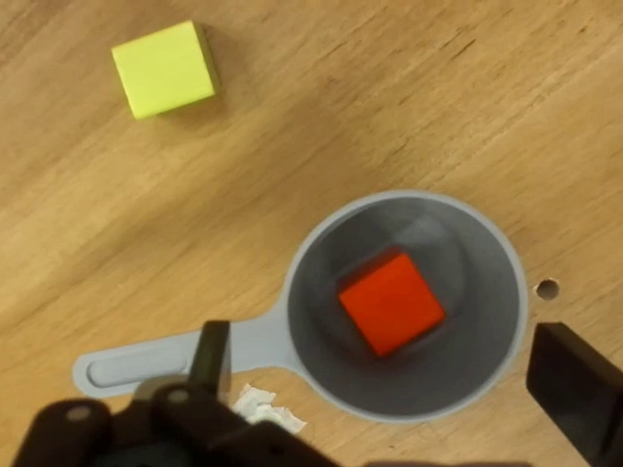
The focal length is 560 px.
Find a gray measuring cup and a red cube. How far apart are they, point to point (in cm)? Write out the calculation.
Gray measuring cup: pixel (484, 303), depth ≈ 22.2 cm
Red cube: pixel (391, 303), depth ≈ 22.8 cm
Gap in the image plane ≈ 3.6 cm
Depth gap = 22.8 - 22.2 = 0.6 cm
Distance = sqrt(gap in the image plane^2 + depth gap^2) = sqrt(3.6^2 + 0.6^2) = 3.6 cm
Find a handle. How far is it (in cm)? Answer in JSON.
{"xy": [128, 369], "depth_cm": 21.3}
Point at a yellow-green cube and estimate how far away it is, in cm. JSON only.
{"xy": [166, 71], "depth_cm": 21.6}
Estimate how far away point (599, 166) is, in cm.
23.9
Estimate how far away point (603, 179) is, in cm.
24.0
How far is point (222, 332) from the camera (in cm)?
14.5
